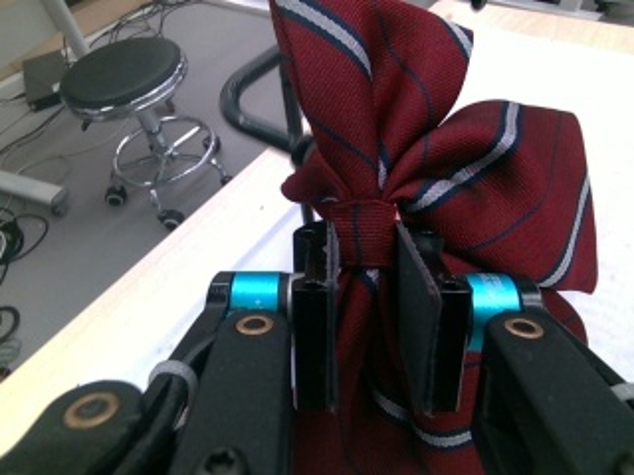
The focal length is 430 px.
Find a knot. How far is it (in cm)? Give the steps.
Pixel: (361, 218)
Endpoints: (362, 200), (362, 268)
Size in pixels = 268 - 200 = 68 px
Real size ~ 1.6 cm
Depth = focal length * real size / size in pixels = 430 * 1.6 / 68 = 10.1 cm
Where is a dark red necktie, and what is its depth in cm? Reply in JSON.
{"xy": [476, 173], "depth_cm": 9.8}
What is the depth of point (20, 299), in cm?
118.1
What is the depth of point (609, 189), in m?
0.362
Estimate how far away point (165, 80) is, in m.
1.026
